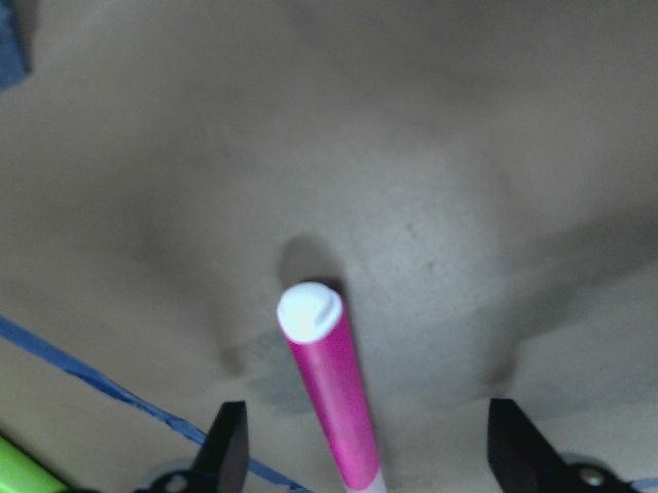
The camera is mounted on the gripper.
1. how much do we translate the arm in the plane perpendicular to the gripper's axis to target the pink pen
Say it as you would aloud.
two centimetres left / five centimetres up
